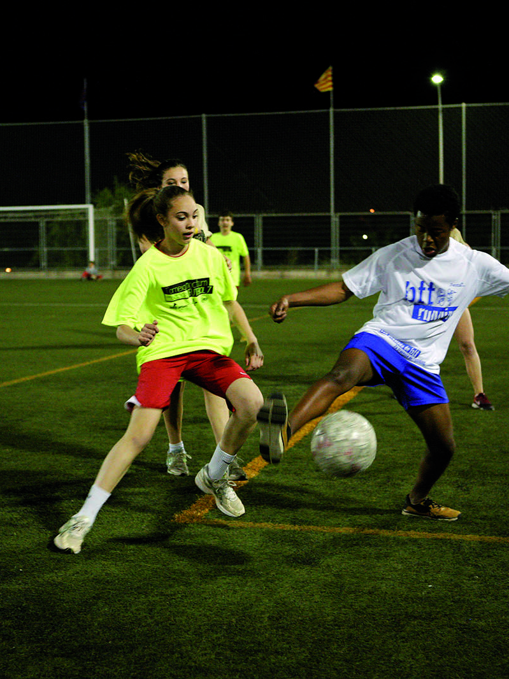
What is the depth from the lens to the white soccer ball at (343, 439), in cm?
426.2
